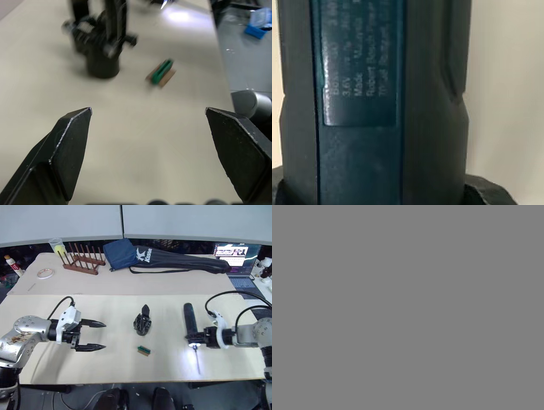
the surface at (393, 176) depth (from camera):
63 millimeters
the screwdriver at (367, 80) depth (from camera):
61 millimeters
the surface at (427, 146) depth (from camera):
65 millimeters
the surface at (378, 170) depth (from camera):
63 millimeters
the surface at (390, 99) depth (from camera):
61 millimeters
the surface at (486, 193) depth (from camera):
76 millimeters
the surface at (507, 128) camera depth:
103 millimeters
